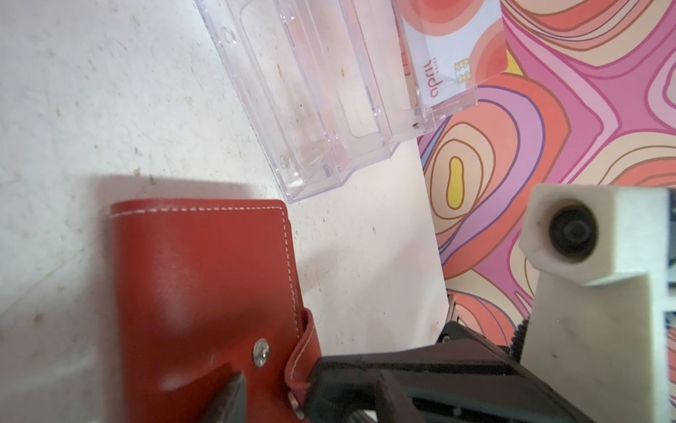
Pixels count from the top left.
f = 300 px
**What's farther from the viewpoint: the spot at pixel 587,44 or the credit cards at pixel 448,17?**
I'd go with the spot at pixel 587,44.

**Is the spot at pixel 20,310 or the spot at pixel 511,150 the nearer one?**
The nearer one is the spot at pixel 20,310.

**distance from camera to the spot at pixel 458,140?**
23.7 inches or so.

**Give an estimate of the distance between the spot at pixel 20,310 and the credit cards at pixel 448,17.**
Around 8.0 inches, point to point.

